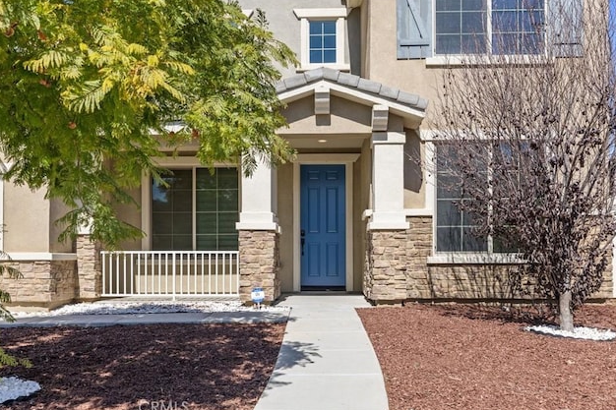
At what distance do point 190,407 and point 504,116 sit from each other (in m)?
5.58

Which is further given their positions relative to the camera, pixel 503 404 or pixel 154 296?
pixel 154 296

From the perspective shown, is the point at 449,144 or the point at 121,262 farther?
the point at 121,262

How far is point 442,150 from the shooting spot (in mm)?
8564

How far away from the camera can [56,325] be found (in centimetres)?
748

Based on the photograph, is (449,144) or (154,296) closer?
(449,144)

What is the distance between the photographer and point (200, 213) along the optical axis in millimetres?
10727

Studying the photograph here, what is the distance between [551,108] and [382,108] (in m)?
2.59

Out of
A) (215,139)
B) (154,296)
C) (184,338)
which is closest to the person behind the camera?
(215,139)

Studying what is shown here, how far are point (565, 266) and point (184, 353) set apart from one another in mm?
5021

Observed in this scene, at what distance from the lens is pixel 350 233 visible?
10612 mm

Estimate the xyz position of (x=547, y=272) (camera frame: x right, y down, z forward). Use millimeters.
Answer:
(3285, 931, 6965)

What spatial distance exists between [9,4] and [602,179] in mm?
6946

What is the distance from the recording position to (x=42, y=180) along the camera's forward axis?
4486 millimetres

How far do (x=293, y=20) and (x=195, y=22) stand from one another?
7089 mm

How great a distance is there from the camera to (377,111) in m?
8.42

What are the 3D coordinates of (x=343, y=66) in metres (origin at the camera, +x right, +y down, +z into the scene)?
(0.76, -2.93, 10.76)

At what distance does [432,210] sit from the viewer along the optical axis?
887cm

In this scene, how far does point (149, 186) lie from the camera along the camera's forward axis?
10702 millimetres

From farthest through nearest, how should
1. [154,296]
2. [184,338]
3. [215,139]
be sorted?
[154,296] → [184,338] → [215,139]

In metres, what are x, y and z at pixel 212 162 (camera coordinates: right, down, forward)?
(-0.82, -0.36, 4.34)

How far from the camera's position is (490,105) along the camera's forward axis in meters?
7.47

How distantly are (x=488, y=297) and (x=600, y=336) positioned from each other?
2.49 meters
